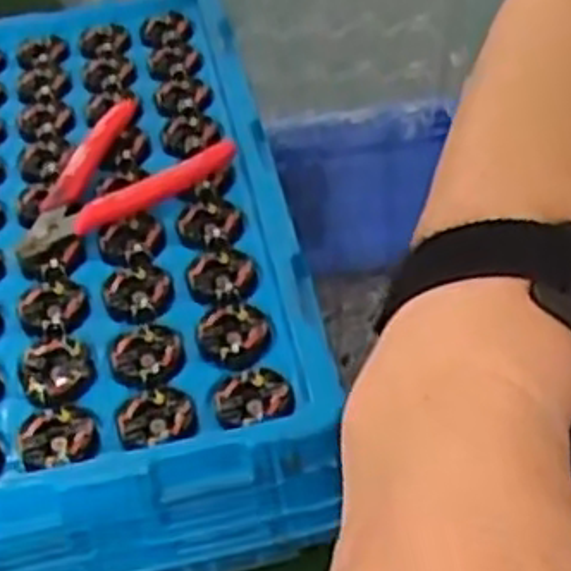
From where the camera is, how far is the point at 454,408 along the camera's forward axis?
24.1cm

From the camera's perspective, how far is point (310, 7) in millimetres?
733

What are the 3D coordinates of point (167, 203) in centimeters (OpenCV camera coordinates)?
(-5.9, -4.1, 52.0)

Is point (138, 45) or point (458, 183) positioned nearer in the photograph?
point (458, 183)

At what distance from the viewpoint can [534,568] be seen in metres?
0.210

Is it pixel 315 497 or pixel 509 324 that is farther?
pixel 315 497

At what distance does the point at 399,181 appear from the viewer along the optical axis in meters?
0.836

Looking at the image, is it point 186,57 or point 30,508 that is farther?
point 186,57

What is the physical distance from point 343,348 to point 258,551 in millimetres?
418

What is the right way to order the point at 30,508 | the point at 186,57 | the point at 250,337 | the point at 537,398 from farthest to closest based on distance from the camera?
the point at 186,57, the point at 250,337, the point at 30,508, the point at 537,398

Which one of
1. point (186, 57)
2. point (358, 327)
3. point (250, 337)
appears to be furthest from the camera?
point (358, 327)

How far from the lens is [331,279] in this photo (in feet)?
2.937

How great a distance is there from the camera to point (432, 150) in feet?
2.729

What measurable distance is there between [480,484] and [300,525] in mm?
216

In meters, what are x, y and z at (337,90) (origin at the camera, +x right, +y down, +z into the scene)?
(0.040, -0.147, 0.779)

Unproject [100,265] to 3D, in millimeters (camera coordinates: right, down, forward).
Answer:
(-88, -9, 492)

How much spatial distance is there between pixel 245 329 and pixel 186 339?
26 millimetres

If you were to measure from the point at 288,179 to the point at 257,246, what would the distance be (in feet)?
1.115

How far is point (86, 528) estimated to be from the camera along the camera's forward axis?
0.410m

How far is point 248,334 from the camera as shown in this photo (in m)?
0.456

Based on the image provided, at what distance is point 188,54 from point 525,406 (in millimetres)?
421

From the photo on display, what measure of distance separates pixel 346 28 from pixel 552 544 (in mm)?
577

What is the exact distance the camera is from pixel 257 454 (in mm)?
406
